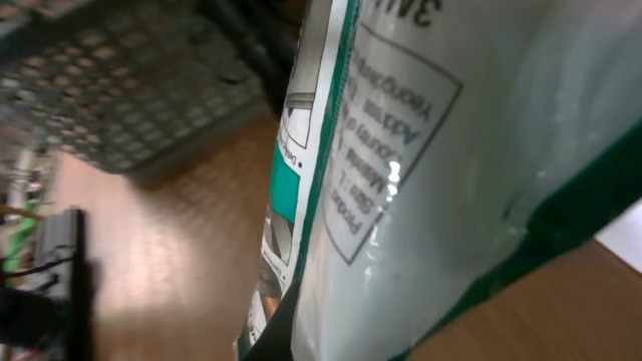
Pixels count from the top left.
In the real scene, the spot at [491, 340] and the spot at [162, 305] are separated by 39.2 cm, point to point.
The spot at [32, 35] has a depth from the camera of 34.5 cm.
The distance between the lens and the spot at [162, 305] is 42.8 cm.
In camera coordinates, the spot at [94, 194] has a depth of 58.5 cm.
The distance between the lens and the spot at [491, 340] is 31.5 cm.
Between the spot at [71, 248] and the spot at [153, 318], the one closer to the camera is the spot at [153, 318].
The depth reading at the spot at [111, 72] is 41.3 cm.
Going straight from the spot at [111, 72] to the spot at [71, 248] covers 28.3 cm.
